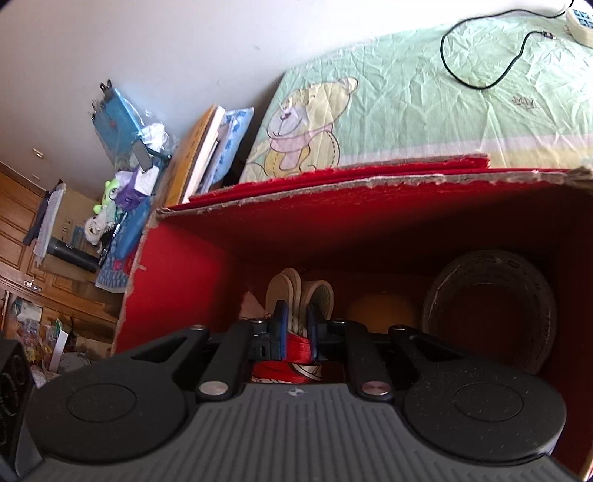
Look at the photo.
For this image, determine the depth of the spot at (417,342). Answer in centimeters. Close to 8.0 centimeters.
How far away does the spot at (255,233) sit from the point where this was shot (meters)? 0.205 meters or so.
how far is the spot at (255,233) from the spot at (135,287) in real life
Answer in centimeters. Close to 11.4 centimeters.
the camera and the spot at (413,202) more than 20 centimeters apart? Nope
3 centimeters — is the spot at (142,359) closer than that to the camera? Nope
